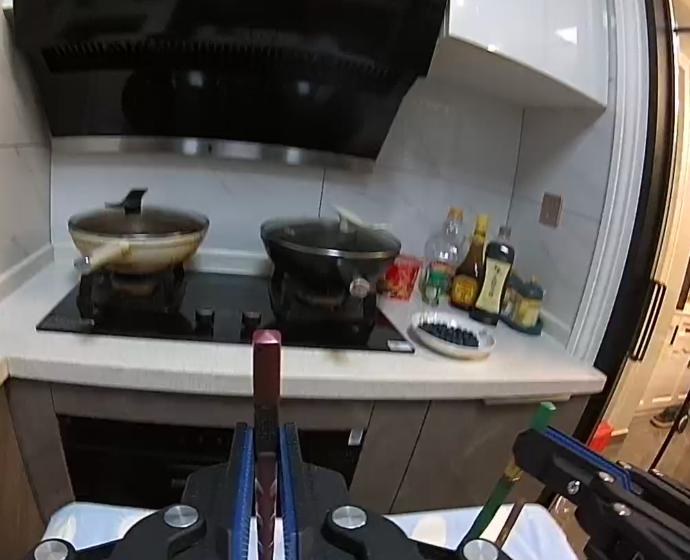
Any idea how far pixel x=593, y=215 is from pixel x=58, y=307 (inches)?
~51.8 inches
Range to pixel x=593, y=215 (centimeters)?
~100.2 centimeters
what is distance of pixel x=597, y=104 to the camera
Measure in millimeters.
~933 millimeters
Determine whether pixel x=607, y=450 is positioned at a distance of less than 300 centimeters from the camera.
yep
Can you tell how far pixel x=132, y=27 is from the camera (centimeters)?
~66.0 centimeters
